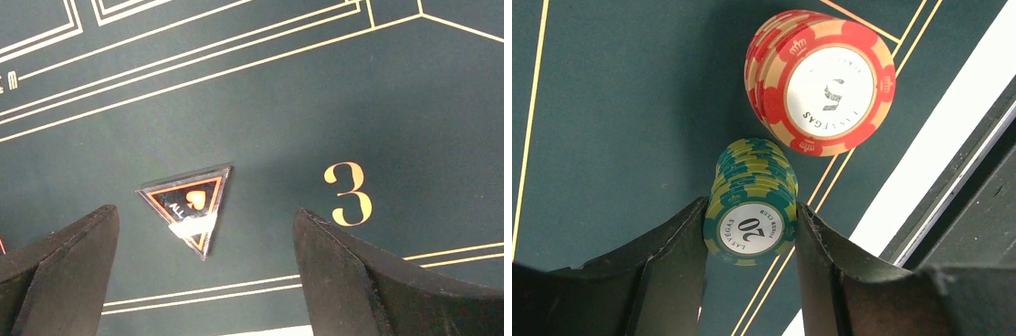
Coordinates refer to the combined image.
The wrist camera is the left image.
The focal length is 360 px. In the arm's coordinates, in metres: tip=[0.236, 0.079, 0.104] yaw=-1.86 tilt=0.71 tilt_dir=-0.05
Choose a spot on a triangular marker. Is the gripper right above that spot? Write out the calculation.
Triangular marker: at (190, 207)
Where the gripper would land: (238, 169)
Gap right in the image ≈ -0.033 m
Gap up in the image ≈ -0.030 m
Image right, in the arm's axes = (cos(yaw), sin(yaw)) = (cos(-1.86), sin(-1.86)) = (-0.285, -0.958)
Image up, in the arm's axes = (-sin(yaw), cos(yaw)) = (0.958, -0.285)
Move = gap right × image right + gap up × image up = -0.033 × (-0.285, -0.958) + (-0.030) × (0.958, -0.285) = (-0.019, 0.040) m
Goal = tip + move = (0.236, 0.079) + (-0.019, 0.040) = (0.217, 0.119) m
Length of the move = √((-0.019)² + 0.040²) = 0.044 m
Lined up (within 0.02 m)? 0.044 ≥ 0.02, so no
